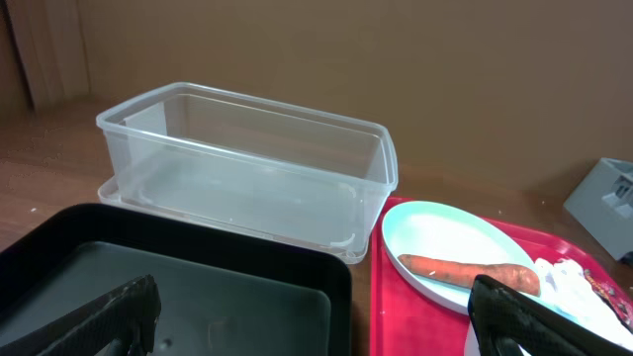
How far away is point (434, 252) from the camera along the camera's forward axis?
15.26 inches

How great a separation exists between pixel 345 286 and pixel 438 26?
43.1 cm

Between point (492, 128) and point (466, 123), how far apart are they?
4.5cm

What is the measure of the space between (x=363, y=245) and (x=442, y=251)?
0.357 ft

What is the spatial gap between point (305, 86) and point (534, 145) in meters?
0.422

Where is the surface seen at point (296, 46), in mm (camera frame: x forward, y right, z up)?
(548, -36, 226)

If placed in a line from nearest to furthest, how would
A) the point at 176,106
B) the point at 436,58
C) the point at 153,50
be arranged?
the point at 176,106, the point at 436,58, the point at 153,50

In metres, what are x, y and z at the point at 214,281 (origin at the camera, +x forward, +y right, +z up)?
(0.297, -0.096, -0.095)

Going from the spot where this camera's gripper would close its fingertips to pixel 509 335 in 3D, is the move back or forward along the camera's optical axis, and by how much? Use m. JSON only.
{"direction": "back", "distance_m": 0.018}

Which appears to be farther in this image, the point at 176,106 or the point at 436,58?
the point at 436,58

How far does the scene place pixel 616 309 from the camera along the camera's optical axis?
315 millimetres

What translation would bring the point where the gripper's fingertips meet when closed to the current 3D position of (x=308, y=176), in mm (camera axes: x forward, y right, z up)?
(209, -8, 36)

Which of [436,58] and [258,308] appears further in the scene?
[436,58]

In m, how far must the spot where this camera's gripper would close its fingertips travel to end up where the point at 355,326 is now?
0.217

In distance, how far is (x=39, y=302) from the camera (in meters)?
0.249

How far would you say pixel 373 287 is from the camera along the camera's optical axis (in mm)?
313

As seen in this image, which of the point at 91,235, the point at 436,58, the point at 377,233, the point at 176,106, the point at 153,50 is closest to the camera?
the point at 91,235

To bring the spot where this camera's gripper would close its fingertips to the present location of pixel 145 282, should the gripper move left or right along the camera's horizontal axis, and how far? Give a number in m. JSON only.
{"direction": "left", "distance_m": 0.047}

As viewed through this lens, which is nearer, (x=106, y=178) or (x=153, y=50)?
(x=106, y=178)

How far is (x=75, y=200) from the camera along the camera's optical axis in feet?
1.193

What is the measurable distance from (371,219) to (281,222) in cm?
9.8

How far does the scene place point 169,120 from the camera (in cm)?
46.3

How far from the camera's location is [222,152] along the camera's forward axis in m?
0.304

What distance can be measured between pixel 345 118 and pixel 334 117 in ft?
0.051

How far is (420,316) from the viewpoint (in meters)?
0.305

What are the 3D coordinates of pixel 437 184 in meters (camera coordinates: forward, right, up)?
(0.566, 0.213, -0.010)

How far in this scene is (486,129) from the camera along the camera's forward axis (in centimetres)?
56.4
